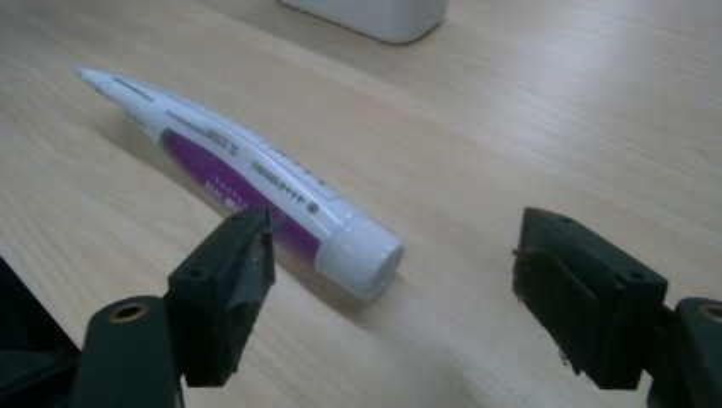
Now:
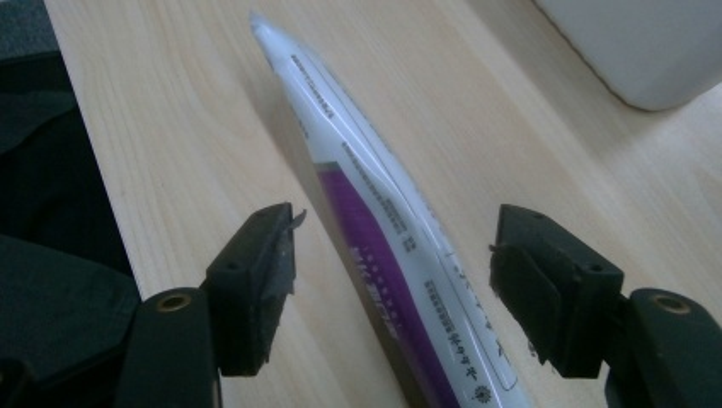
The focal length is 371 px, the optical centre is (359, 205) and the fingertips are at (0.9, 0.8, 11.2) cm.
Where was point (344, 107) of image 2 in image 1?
[162, 93]
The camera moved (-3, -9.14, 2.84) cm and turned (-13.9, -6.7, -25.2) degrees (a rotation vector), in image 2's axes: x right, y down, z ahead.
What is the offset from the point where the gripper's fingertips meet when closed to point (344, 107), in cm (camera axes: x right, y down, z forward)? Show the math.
Same point in image 1: (162, 93)
Lens distortion: small
Corrected for the turn = (162, 93) rotated by (13.9, 6.7, 25.2) degrees = (282, -79)
Disparity in y = -79 - 107 = -186 px
Pixels from centre = -79 - 205 = -284 px
Depth = (focal length * move down - pixels from centre * move ahead) / disparity = (371 * (-9.14) - (-284) * 2.84) / (-186) = (-3390.94 - (-806.56)) / (-186) = -2584.38 / (-186) = 13.9 cm
Right of the camera = (x - centre x) * depth / focal length = (344 - 359) * 13.9 / 371 = -0.6 cm
Down from the camera = (y - centre y) * depth / focal length = (107 - 205) * 13.9 / 371 = -3.7 cm
From the fingertips = (right, down, depth) - fingertips = (-0.6, -3.7, 13.9) - (0.9, 0.8, 11.2) = (-1.5, -4.5, 2.7) cm
Between the fingers? no
